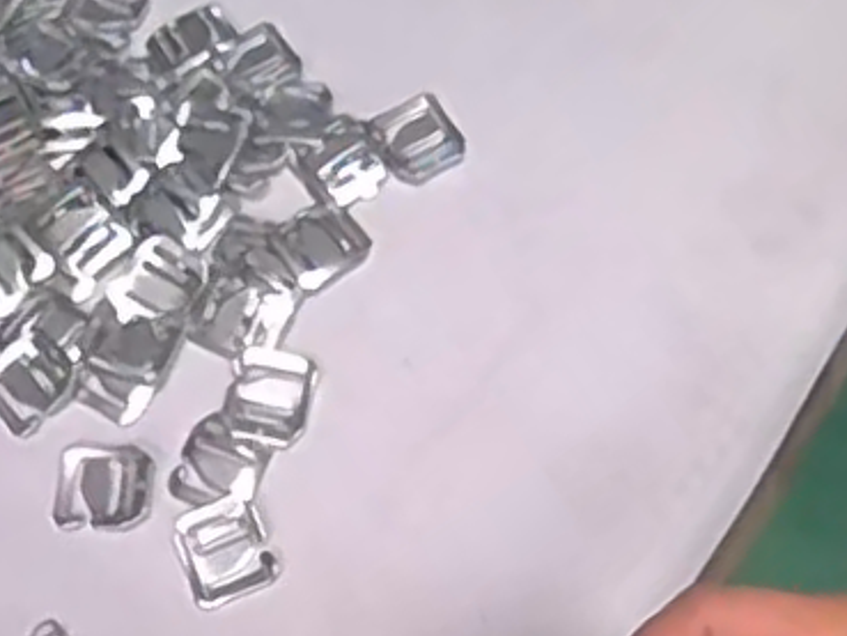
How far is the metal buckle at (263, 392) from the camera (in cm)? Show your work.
Edge pixels: (280, 349), (257, 445)
True size ≈ 3.6 cm
Size in pixels = √((280 - 257)² + (445 - 349)²) = 99 px
Focal length ≈ 1330 px
Distance from the camera = focal length · true size / size in pixels = 1330 · 3.6 / 99 = 48.4 cm
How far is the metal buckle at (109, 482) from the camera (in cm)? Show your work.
Edge pixels: (56, 487), (153, 487)
True size ≈ 3.5 cm
Size in pixels = 153 - 56 = 97 px
Distance from the camera = focal length · true size / size in pixels = 1330 · 3.5 / 97 = 48.0 cm
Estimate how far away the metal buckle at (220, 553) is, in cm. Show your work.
Edge pixels: (207, 504), (243, 597)
True size ≈ 3.5 cm
Size in pixels = √((243 - 207)² + (597 - 504)²) = 100 px
Distance from the camera = focal length · true size / size in pixels = 1330 · 3.5 / 100 = 46.5 cm
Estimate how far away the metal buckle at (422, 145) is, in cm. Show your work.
Edge pixels: (382, 160), (454, 123)
True size ≈ 3.2 cm
Size in pixels = √((454 - 382)² + (160 - 123)²) = 81 px
Distance from the camera = focal length · true size / size in pixels = 1330 · 3.2 / 81 = 52.5 cm
